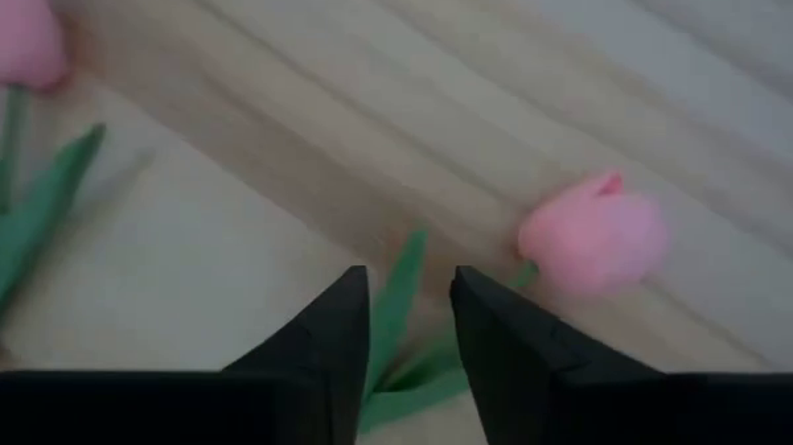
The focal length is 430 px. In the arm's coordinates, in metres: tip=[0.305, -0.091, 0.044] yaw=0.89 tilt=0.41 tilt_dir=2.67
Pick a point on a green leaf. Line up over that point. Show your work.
Green leaf: at (397, 280)
Going straight down, the gripper lands at: (415, 264)
Error right in the image ≈ -0.007 m
Error up in the image ≈ -0.006 m
Image right, in the arm's axes = (cos(yaw), sin(yaw)) = (cos(0.89), sin(0.89)) = (0.629, 0.777)
Image up, in the arm's axes = (-sin(yaw), cos(yaw)) = (-0.777, 0.629)
Move = error right · image right + error up · image up = -0.007 · (0.629, 0.777) + (-0.006) · (-0.777, 0.629) = (0.000, -0.009) m
New position = tip + move = (0.305, -0.091) + (0.000, -0.009) = (0.305, -0.100) m
Length of the move = √(0.000² + (-0.009)²) = 0.009 m
Lined up already (within 0.02 m)? 0.009 < 0.02, so yes
